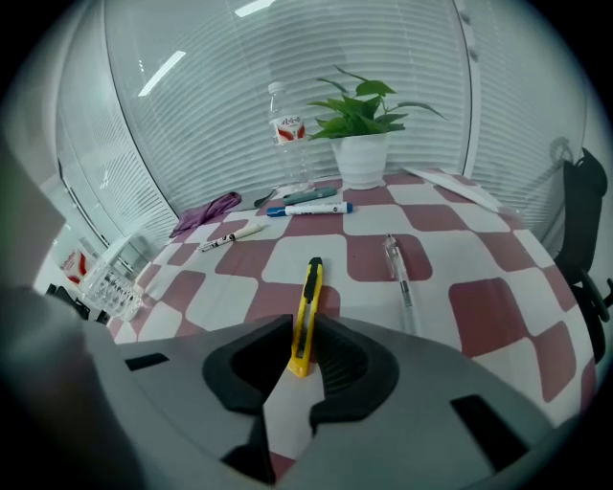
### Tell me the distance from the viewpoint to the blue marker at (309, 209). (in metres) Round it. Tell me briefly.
The camera sees the blue marker at (309, 209) at a depth of 0.22 m.

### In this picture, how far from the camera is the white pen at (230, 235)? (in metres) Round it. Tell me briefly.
The camera is separated from the white pen at (230, 235) by 0.23 m.

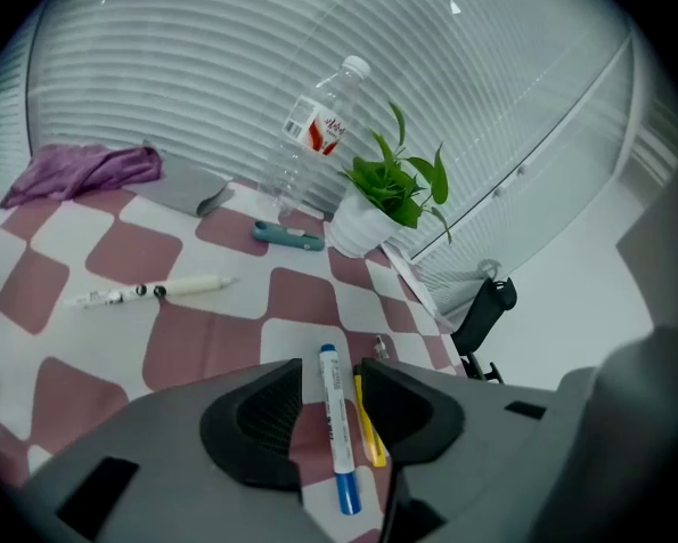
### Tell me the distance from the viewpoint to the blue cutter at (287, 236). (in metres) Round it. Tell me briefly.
The camera sees the blue cutter at (287, 236) at a depth of 0.21 m.

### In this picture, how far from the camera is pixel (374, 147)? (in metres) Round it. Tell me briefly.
The camera is separated from pixel (374, 147) by 0.29 m.

